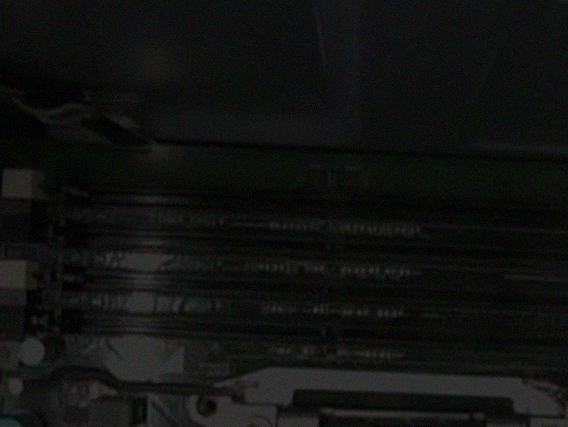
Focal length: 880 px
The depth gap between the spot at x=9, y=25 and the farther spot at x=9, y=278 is 1.9 inches.
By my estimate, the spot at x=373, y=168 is 8.5 inches from the camera.
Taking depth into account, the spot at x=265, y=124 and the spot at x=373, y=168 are 1.1 inches apart.
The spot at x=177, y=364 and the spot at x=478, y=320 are 2.9 inches apart.
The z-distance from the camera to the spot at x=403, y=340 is 8.3 inches.
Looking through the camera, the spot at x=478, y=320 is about 8.2 inches away.
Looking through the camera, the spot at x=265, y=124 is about 8.2 inches away.
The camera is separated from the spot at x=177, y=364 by 8.5 inches.
